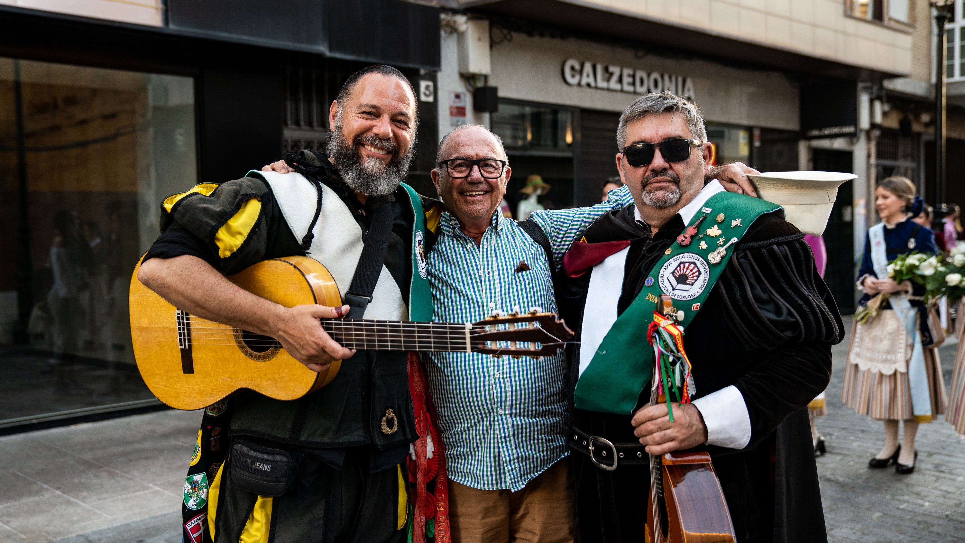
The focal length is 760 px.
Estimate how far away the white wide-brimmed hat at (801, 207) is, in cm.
249.2
